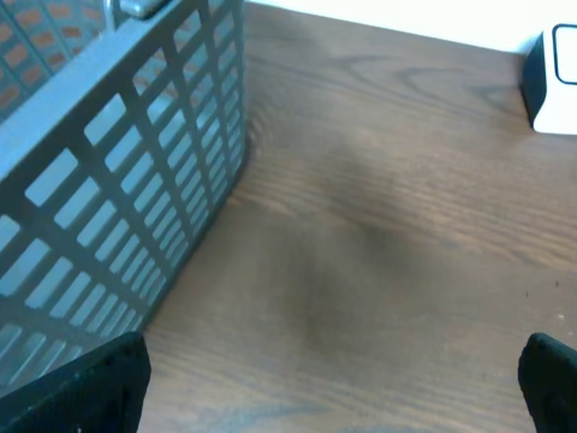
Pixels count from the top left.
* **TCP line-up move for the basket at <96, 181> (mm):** 116 to the left, then 3 up
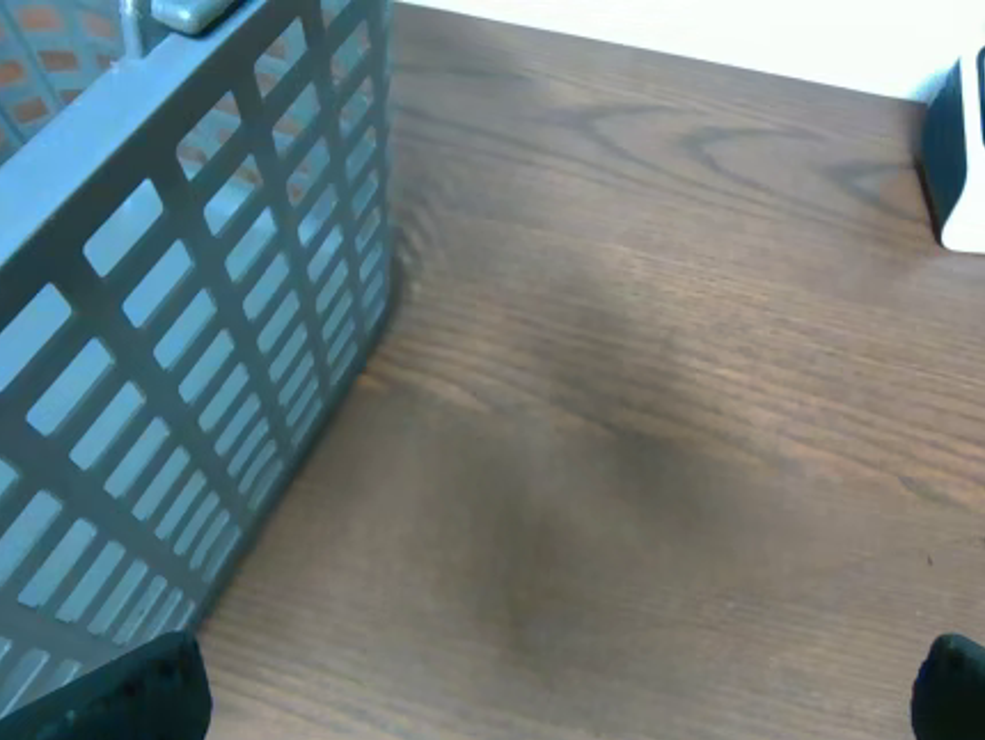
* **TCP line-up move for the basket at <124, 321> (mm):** 113 to the left, then 8 up
